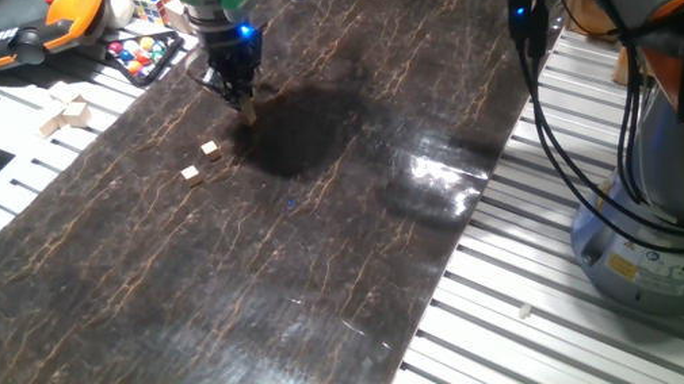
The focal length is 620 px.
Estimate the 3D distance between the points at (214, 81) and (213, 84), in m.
0.004
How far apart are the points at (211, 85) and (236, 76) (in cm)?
4.9
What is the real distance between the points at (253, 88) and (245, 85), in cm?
1.4
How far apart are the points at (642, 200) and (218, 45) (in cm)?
57.4
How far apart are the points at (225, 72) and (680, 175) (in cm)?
61.2
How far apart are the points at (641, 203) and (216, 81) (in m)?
0.581
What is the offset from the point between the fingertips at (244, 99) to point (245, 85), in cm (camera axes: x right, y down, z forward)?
0.3, -2.1, -0.3
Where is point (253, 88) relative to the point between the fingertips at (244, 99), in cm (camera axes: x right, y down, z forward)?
1.6, -1.7, -0.5
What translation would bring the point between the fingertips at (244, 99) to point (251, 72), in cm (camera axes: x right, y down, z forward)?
1.7, -4.0, -3.1
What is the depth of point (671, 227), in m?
0.664
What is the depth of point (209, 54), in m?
0.877
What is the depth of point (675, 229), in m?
0.662
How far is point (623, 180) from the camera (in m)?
0.697
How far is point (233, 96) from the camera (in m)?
0.951
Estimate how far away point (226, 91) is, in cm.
92.0
